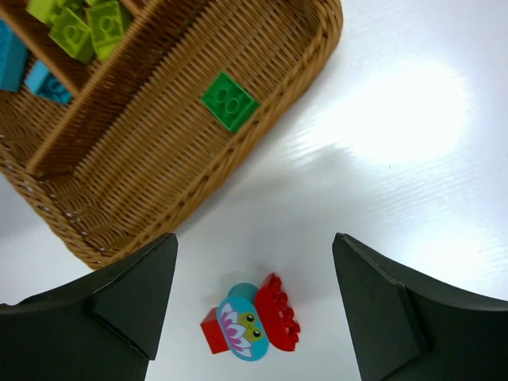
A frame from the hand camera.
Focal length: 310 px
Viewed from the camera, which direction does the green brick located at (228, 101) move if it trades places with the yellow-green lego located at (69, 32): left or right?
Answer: Left.
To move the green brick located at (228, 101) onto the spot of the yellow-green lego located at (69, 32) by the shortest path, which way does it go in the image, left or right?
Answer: Left.
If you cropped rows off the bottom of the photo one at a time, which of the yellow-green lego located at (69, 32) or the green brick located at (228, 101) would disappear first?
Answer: The green brick.
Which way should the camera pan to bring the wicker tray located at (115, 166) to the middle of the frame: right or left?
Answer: Left.
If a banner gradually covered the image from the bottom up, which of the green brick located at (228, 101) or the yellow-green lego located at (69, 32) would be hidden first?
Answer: The green brick.
